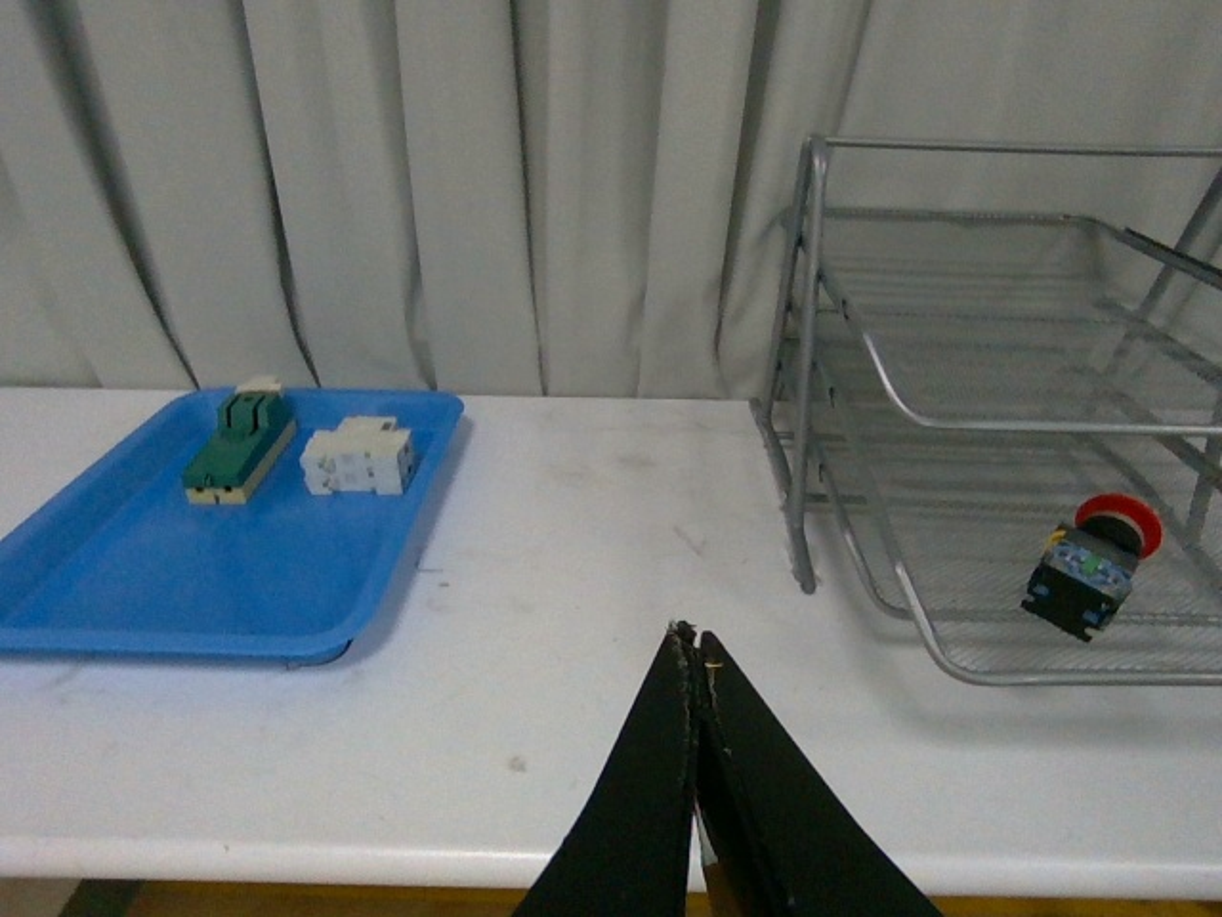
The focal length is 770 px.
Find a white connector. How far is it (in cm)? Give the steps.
Location: (356, 455)
Endpoints: (302, 455), (413, 455)
Size in pixels = 413 - 302 = 111 px
Real size ≈ 8.4 cm
Depth = focal length * real size / size in pixels = 770 * 8.4 / 111 = 58.3 cm
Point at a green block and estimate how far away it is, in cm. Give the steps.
Location: (239, 444)
Endpoints: (216, 429), (272, 469)
Size in pixels = sqrt((272 - 216)^2 + (469 - 429)^2) = 69 px
Real size ≈ 5.8 cm
Depth = focal length * real size / size in pixels = 770 * 5.8 / 69 = 64.7 cm
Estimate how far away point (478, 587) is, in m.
0.51
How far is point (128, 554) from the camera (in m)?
0.54
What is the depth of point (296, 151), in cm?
61.2
